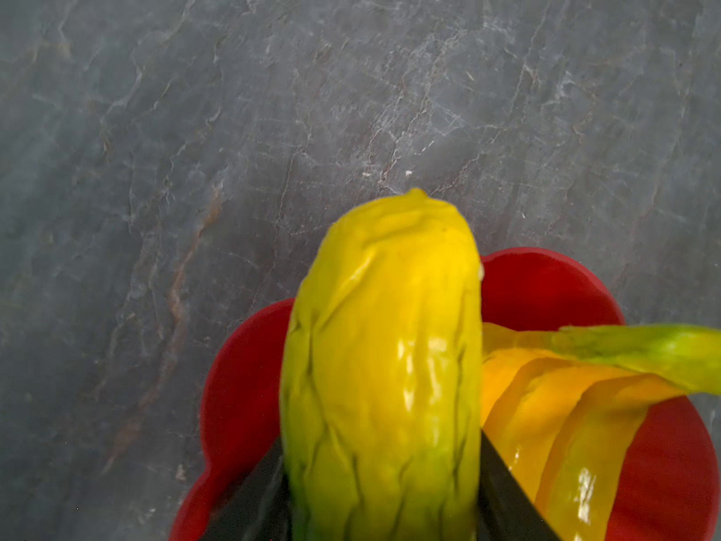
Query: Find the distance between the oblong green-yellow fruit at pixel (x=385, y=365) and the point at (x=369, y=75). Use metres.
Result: ~0.223 metres
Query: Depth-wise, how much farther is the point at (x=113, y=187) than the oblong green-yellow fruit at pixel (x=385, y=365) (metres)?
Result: That's about 0.154 metres.
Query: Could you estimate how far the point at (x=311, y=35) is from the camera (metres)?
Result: 0.227 metres.
